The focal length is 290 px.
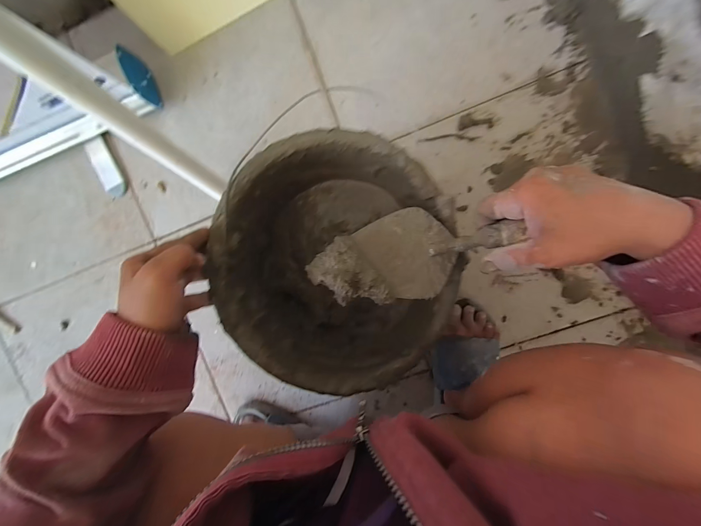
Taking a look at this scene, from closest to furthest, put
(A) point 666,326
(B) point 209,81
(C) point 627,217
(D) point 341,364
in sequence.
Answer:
(C) point 627,217 → (A) point 666,326 → (D) point 341,364 → (B) point 209,81

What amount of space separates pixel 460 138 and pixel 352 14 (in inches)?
10.56

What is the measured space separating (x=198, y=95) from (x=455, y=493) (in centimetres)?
63.7

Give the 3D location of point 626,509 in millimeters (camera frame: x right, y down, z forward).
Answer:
(107, 96, 115)

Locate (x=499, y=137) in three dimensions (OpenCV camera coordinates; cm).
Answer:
(24.5, -20.5, 48.3)

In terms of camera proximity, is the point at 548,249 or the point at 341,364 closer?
the point at 548,249

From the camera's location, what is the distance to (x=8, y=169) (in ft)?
1.710

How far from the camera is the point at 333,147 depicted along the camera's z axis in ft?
1.074

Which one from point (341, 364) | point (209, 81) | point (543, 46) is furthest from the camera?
point (209, 81)

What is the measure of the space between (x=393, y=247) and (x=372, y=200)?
13.0 cm

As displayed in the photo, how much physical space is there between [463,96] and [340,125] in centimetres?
20.5

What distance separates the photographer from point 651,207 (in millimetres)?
192

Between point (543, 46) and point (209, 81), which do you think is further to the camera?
point (209, 81)

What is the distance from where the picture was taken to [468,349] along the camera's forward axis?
47.2 cm

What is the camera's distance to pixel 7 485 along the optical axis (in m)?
0.178

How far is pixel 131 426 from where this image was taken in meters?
0.209

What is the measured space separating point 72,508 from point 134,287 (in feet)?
0.475

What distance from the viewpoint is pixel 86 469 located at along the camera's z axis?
0.645 feet

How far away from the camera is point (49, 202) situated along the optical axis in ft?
1.867

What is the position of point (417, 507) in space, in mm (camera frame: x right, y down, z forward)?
(33, 121, 145)

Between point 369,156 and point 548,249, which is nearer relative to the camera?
point 548,249

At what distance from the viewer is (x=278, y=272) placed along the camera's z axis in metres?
0.463

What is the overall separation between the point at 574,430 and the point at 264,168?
1.063 ft
